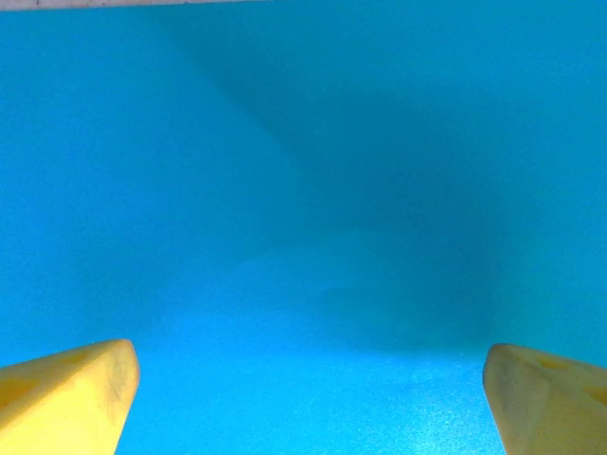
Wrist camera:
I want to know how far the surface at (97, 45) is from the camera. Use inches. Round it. That's 4 in.
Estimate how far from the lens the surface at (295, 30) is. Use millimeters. Its depth is about 95 mm.
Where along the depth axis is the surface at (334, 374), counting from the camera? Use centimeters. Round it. Depth: 11 cm.
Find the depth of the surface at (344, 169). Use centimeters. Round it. Roughly 10 cm.
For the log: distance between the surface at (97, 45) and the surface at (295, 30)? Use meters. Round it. Best guess: 0.05 m.
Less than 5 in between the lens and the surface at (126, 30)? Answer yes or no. yes
